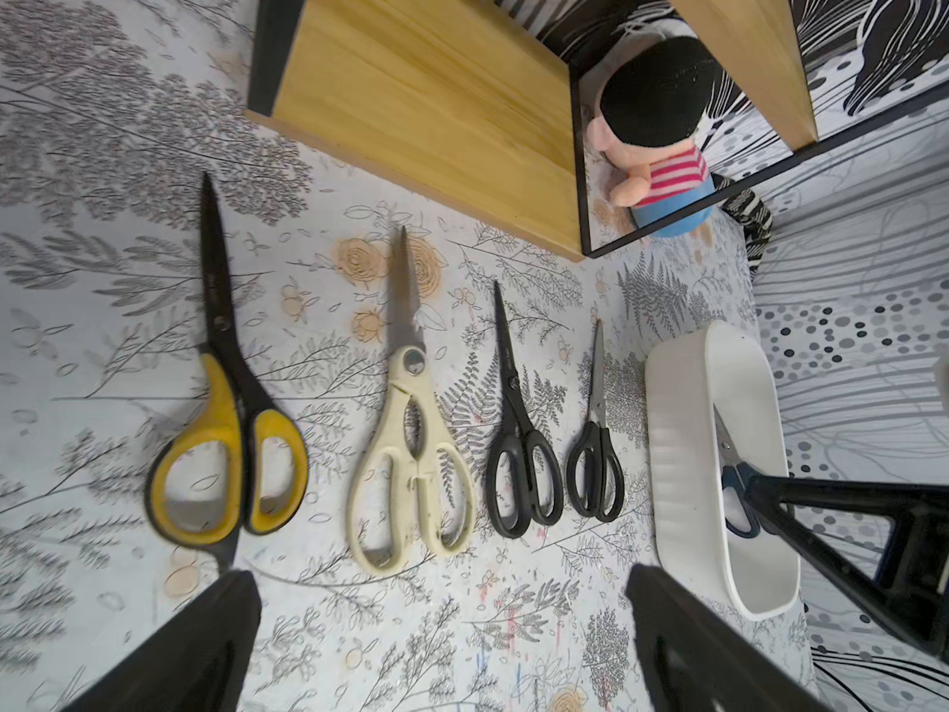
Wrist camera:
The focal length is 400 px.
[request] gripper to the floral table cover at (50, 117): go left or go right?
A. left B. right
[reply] A.
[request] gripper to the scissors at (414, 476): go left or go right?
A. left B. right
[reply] A.
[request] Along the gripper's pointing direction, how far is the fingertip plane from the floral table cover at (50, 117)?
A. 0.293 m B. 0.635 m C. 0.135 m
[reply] C.
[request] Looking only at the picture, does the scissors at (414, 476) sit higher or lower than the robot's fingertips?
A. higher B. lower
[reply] A.
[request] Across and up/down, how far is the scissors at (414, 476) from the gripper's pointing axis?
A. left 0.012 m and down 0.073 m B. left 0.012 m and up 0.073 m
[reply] A.
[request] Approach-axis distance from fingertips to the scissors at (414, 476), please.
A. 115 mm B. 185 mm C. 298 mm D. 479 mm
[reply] A.
